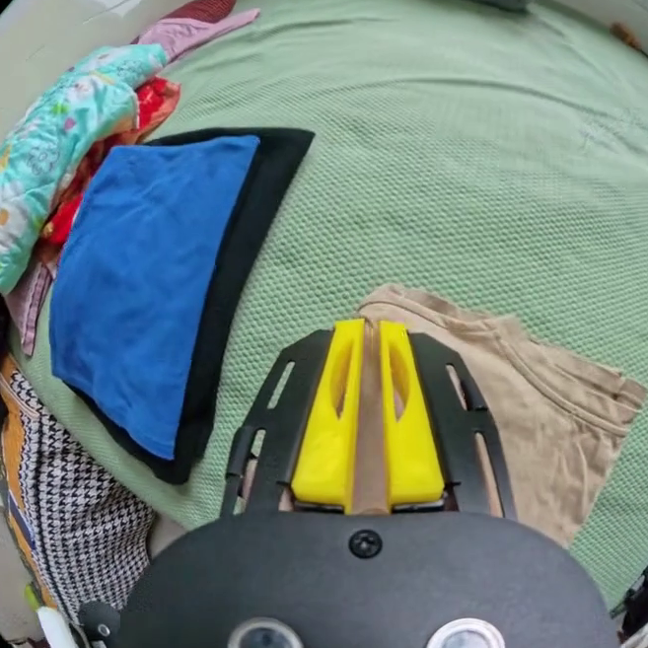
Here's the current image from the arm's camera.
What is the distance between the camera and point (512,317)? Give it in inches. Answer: 7.4
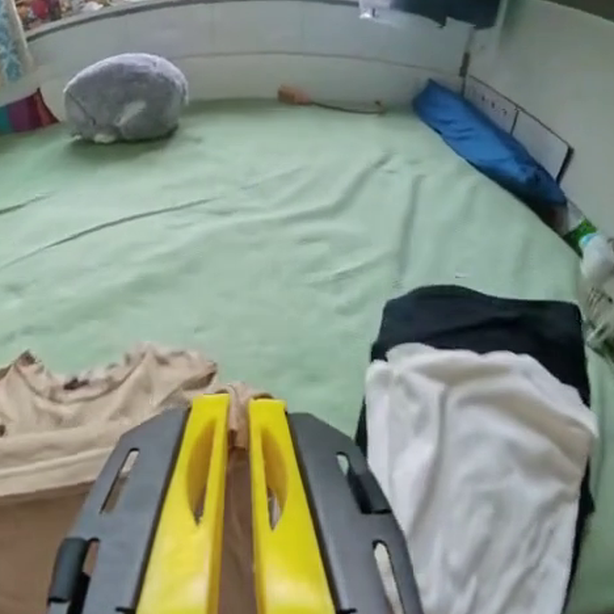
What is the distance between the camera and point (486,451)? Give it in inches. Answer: 11.4
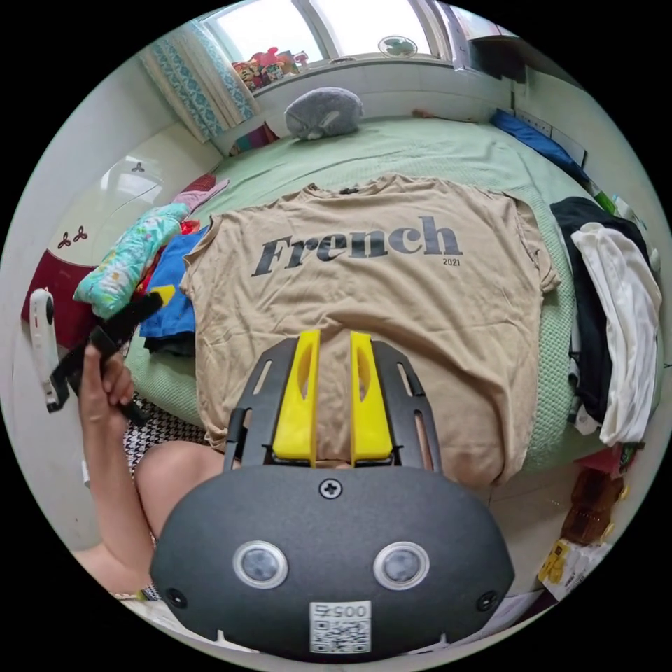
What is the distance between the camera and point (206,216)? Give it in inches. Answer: 22.1
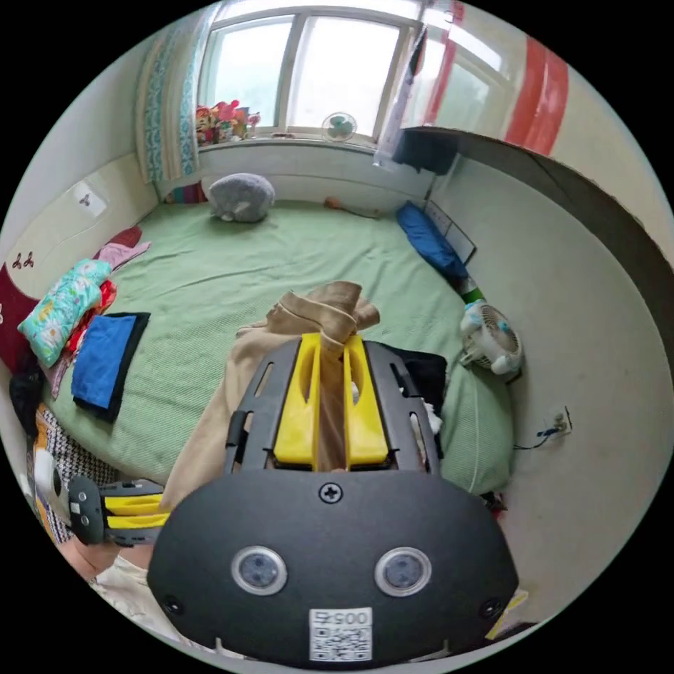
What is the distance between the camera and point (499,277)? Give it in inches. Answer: 25.8
